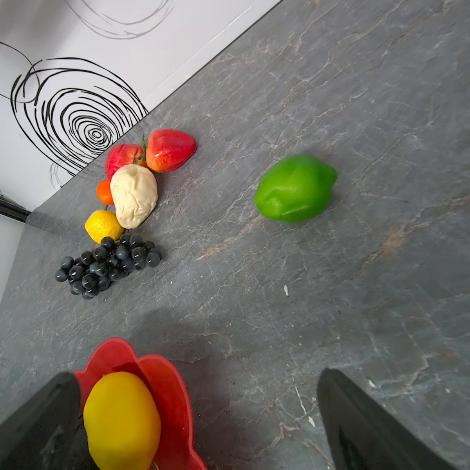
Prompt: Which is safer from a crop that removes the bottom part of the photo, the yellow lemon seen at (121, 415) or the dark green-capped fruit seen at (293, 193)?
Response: The dark green-capped fruit

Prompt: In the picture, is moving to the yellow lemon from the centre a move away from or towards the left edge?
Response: Towards

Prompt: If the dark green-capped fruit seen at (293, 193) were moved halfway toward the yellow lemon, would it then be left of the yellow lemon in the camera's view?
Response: No

